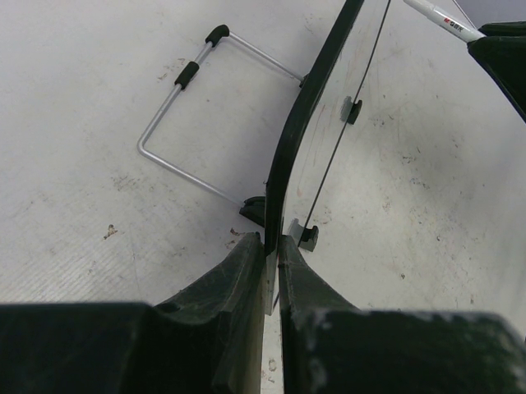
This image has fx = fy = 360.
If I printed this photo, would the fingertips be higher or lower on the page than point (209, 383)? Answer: Higher.
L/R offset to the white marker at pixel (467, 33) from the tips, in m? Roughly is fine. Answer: Right by 0.14 m.
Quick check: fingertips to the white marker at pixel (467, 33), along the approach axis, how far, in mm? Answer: 173 mm.
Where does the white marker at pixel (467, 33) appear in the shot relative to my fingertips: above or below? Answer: Above.
